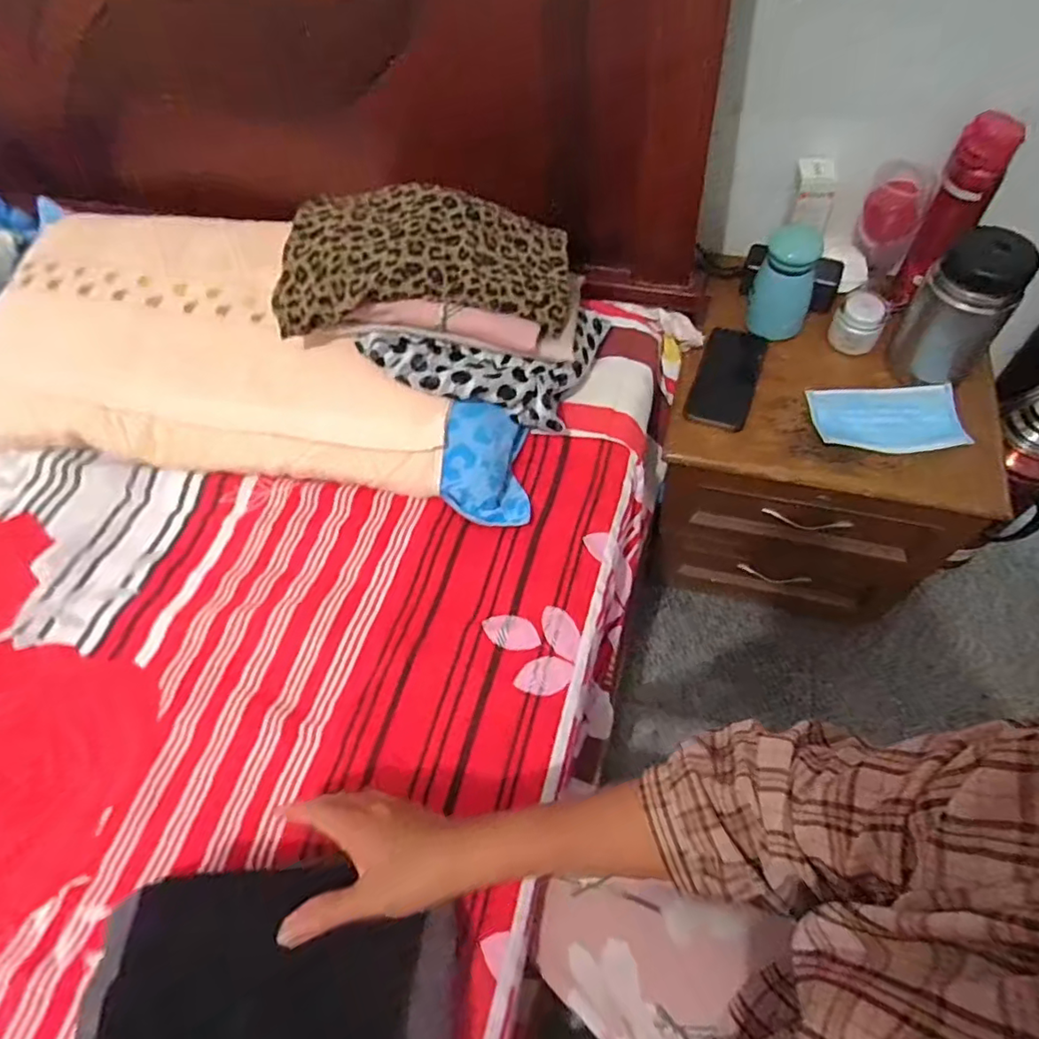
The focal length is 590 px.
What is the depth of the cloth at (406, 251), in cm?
62.7
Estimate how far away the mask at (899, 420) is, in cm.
72.3
